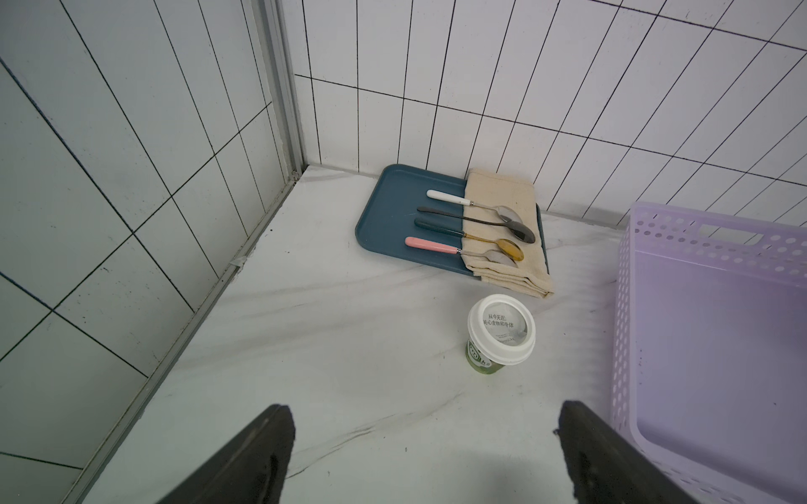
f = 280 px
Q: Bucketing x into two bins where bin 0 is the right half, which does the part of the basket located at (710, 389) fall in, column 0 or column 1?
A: column 0
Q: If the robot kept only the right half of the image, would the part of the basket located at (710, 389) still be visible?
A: yes
